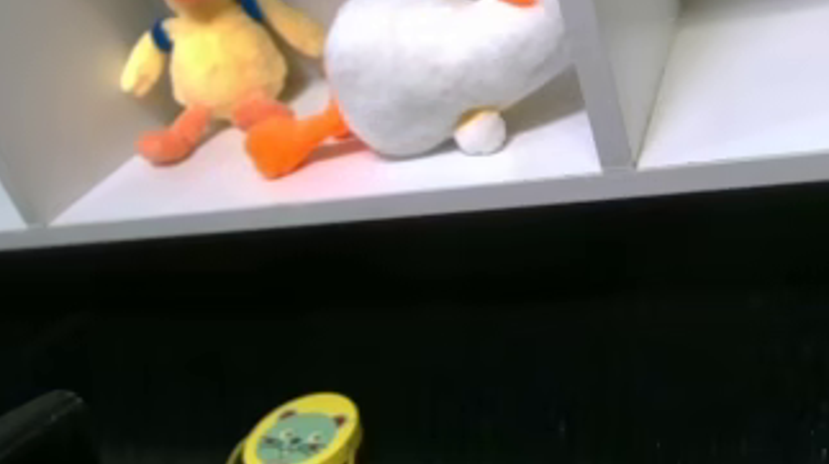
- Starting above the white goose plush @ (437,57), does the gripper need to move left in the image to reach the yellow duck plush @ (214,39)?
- Yes
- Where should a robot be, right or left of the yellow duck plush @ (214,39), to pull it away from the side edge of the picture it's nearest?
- Right
